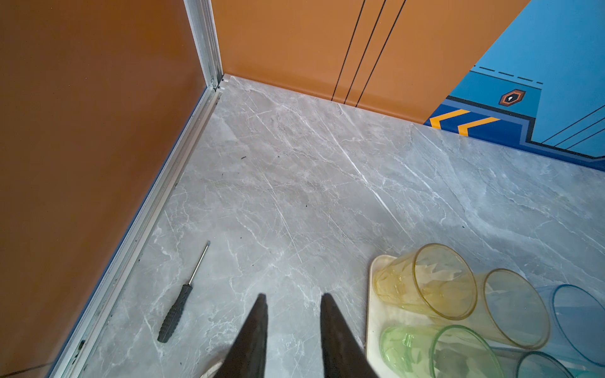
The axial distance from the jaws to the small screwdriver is 160 mm.
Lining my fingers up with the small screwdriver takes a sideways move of 174 mm to the left.
